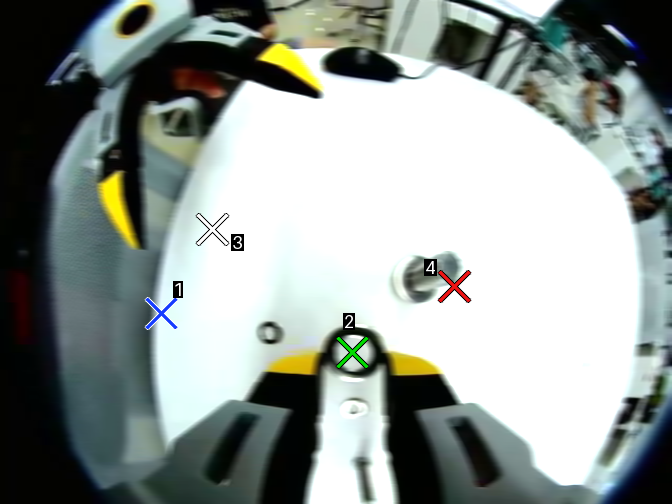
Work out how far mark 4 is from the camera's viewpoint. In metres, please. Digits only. 0.178
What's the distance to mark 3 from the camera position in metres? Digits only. 0.184
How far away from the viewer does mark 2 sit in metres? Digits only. 0.165
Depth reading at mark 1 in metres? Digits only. 0.164
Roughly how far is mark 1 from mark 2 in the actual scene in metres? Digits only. 0.195
